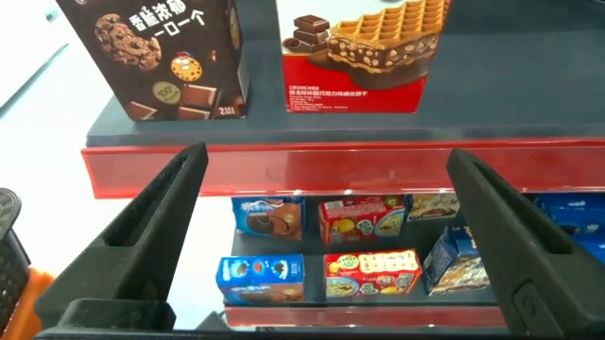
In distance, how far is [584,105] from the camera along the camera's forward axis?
218mm

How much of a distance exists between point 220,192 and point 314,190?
6.7 centimetres

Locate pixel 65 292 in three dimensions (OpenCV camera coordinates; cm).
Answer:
(-5.1, 2.5, 6.5)

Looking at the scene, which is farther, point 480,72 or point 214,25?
point 480,72

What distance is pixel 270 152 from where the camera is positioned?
20.6cm

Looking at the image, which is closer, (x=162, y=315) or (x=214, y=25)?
(x=162, y=315)

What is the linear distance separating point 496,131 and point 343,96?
0.351 feet

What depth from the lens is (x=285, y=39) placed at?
17.5 centimetres

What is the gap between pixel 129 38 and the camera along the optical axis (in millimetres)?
170

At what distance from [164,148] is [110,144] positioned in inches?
1.64

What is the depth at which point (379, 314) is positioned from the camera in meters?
0.495

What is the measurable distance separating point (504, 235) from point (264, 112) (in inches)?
6.64

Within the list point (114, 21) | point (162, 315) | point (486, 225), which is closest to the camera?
point (162, 315)

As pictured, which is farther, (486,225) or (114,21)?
(114,21)

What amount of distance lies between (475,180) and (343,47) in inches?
4.38

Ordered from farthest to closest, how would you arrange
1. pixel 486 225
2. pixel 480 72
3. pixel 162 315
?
pixel 480 72
pixel 486 225
pixel 162 315

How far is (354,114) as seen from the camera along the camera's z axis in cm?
21.6

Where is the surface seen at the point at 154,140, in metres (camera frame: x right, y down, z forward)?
(-0.103, -0.024, 0.214)

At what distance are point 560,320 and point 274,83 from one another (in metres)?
0.215

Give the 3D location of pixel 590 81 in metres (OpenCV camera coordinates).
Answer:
(0.220, -0.071, 0.234)

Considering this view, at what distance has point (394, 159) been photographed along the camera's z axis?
20.7cm

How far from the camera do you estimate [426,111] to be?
0.218 metres

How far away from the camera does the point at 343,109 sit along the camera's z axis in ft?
0.703
